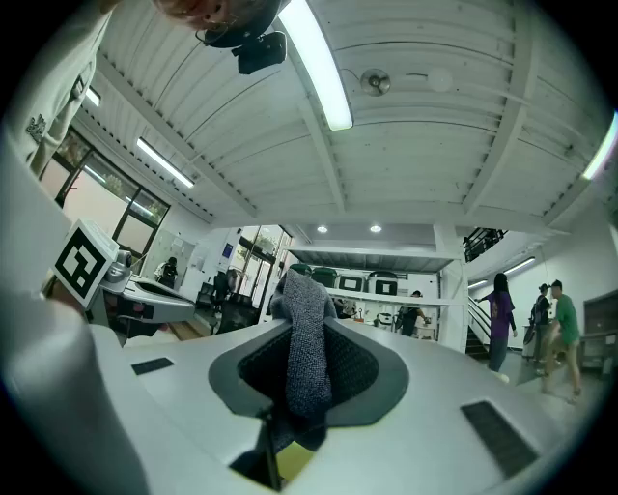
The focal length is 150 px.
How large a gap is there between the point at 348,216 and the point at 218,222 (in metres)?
3.535

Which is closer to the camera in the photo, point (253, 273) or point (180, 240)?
point (180, 240)

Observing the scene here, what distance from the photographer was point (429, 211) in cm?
178.5

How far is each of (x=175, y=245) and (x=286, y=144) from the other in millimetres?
3283

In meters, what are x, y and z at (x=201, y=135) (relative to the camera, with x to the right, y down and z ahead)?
(-1.501, -1.568, 1.464)

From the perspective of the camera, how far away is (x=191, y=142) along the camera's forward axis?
1.556 metres

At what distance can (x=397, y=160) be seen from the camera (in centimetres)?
141.8

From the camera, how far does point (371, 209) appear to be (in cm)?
214.6

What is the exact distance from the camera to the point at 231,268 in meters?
4.604

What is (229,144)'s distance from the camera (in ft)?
5.299

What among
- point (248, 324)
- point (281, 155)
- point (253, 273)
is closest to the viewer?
point (281, 155)

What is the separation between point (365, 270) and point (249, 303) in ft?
5.873

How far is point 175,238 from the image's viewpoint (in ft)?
8.913

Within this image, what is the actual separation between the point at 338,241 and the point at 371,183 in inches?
151.76

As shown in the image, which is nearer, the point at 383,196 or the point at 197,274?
the point at 383,196

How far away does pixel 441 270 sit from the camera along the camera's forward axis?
1456mm

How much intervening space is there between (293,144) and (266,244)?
15.493 ft

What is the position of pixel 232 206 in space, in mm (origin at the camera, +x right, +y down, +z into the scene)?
(-1821, -997, 3170)

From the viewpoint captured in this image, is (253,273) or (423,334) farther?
(253,273)

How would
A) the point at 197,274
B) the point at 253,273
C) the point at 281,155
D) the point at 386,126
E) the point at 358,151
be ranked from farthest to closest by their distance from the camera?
the point at 253,273, the point at 197,274, the point at 281,155, the point at 358,151, the point at 386,126

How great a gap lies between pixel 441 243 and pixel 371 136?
1645mm

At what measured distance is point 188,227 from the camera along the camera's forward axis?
3.293m

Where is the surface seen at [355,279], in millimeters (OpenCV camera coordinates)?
(473, 319, 1445)
